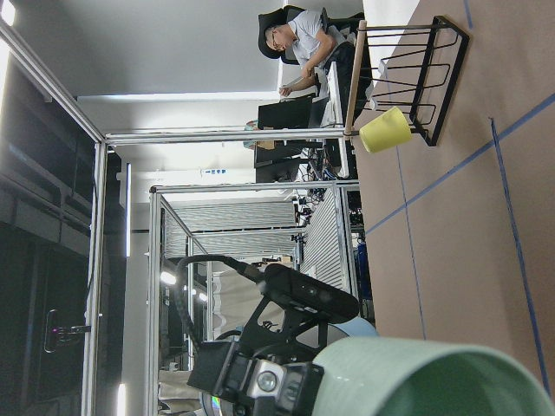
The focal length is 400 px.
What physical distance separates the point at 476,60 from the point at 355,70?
0.700 ft

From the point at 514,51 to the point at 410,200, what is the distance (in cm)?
46.8

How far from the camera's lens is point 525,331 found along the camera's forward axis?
23.25 inches

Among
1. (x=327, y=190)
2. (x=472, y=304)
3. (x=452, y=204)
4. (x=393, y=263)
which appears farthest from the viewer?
(x=327, y=190)

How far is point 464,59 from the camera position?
0.713m

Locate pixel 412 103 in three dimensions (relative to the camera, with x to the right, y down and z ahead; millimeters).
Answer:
(301, -233, 903)

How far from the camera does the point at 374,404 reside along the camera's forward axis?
7.44 inches

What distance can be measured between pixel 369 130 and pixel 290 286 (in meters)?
0.511

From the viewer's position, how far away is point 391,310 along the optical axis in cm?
118.6

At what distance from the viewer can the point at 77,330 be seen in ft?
4.111

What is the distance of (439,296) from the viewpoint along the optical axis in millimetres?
869

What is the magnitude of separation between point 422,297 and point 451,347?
804 mm

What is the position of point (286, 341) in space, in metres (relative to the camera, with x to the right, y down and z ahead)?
(0.007, 0.120, 0.354)

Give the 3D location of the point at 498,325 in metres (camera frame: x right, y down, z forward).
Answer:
(0.362, 0.196, 0.660)

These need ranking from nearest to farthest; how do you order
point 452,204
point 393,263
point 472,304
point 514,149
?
point 514,149
point 472,304
point 452,204
point 393,263

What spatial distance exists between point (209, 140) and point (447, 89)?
884mm

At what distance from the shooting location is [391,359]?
0.208m

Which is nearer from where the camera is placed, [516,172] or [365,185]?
[516,172]

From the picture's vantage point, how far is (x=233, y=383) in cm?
25.7

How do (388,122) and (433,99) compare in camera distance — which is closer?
(388,122)

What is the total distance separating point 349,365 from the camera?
224mm

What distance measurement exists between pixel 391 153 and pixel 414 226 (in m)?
0.235

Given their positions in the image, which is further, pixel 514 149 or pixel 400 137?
pixel 400 137
